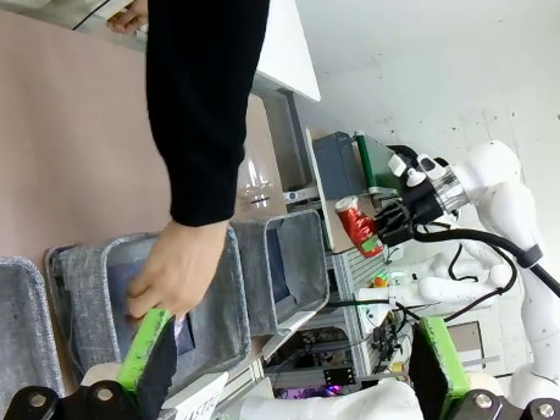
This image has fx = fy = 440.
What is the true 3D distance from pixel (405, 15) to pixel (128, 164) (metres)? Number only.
2.88
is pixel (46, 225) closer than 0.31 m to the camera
No.
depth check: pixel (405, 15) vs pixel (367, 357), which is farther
pixel (405, 15)
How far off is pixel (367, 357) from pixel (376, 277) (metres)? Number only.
0.54
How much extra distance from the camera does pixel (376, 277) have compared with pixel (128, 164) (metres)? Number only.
1.69
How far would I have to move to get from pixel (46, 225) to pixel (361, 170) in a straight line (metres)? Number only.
1.76
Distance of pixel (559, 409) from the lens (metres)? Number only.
0.09
